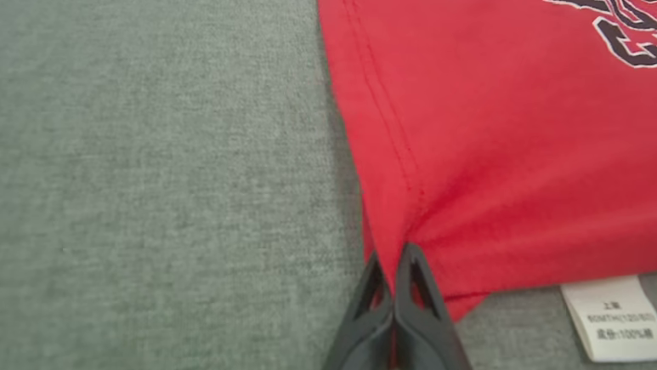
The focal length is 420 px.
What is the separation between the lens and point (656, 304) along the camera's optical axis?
0.10 metres

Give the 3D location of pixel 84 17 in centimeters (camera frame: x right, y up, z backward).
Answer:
(-9.3, 6.4, -17.8)

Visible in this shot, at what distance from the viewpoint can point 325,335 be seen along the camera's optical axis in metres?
0.09

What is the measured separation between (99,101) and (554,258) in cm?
14.4

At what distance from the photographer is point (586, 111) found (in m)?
0.15

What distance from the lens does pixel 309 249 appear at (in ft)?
0.34

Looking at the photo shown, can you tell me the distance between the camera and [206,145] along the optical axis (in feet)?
0.42

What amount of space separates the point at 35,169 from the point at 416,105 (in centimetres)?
11.3

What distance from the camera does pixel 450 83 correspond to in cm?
15.6

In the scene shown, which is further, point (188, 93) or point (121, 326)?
point (188, 93)

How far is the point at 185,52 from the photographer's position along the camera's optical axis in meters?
0.16

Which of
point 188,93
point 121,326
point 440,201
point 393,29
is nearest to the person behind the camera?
point 121,326

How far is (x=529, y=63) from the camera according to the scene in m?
0.17

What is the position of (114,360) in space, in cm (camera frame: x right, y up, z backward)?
(-4.4, -3.6, -8.4)

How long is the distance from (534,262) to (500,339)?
0.03 meters

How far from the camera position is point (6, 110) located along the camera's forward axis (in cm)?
13.4

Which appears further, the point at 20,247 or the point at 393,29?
the point at 393,29

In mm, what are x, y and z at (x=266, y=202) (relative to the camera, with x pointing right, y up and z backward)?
(-17, -5, -114)

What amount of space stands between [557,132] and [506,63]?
4.2 centimetres

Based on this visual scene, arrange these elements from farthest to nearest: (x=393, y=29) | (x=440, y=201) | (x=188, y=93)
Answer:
(x=393, y=29), (x=188, y=93), (x=440, y=201)

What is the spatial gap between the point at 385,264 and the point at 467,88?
9.3 centimetres

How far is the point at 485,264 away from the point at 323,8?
13.9cm
